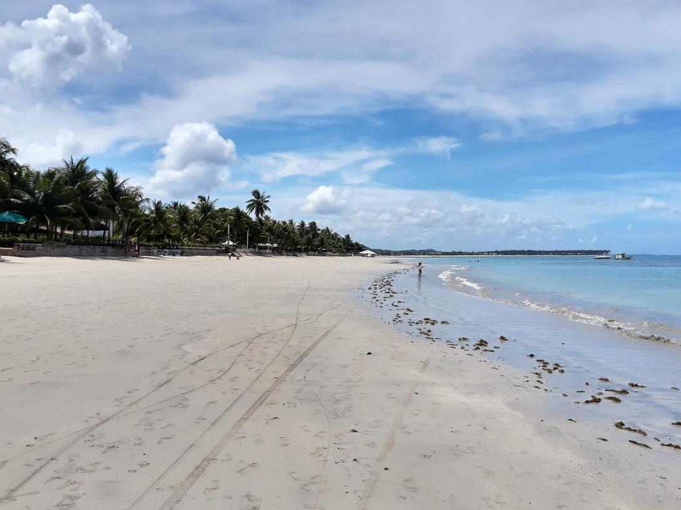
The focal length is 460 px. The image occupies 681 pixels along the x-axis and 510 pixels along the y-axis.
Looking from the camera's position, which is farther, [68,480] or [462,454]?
[462,454]

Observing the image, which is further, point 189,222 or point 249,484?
point 189,222

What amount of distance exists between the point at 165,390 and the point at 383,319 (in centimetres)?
763

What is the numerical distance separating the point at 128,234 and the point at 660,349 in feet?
208

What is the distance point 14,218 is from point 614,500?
4722 cm

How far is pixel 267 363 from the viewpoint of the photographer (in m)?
7.02

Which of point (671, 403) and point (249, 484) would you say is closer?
point (249, 484)

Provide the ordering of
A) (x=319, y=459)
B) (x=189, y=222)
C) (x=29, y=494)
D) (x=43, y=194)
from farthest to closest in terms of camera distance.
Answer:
(x=189, y=222)
(x=43, y=194)
(x=319, y=459)
(x=29, y=494)

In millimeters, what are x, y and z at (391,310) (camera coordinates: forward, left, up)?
(14622, -1626, -1775)

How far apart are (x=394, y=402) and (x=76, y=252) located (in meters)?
42.4

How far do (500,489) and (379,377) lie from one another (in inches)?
127

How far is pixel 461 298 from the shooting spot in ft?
65.6

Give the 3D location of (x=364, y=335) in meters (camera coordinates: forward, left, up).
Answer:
(9.86, -0.51, -1.71)

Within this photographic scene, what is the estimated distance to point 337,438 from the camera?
424cm

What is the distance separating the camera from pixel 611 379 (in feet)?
22.9

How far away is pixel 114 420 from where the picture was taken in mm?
4517

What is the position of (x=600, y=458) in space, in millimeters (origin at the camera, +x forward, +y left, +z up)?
(3956, -2269, -1778)

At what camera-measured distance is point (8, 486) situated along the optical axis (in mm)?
3228

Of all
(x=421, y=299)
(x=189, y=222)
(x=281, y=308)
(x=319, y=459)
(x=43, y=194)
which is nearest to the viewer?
(x=319, y=459)

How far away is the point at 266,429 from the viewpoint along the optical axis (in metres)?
4.36

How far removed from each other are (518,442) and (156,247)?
66607mm

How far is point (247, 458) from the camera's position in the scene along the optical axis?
3741mm

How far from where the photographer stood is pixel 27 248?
35613mm
